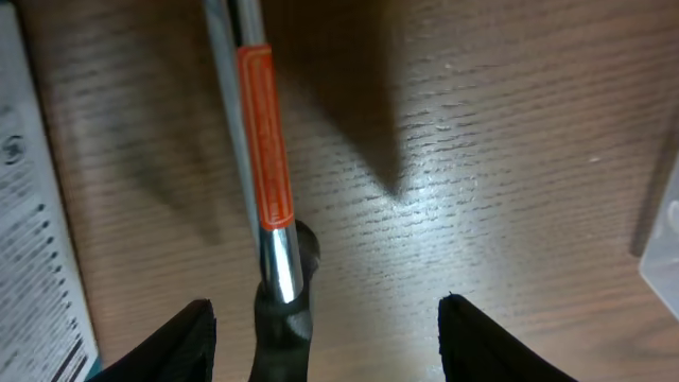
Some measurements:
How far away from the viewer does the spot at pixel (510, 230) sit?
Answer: I'd estimate 12.3 cm.
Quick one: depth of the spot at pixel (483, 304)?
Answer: Depth: 14.9 cm.
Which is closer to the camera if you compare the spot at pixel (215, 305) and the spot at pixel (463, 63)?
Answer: The spot at pixel (463, 63), by the look of it.
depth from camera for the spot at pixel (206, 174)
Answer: The camera is 9.9 cm from the spot at pixel (206, 174).
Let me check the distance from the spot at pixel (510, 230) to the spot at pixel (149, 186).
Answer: 12.0 cm
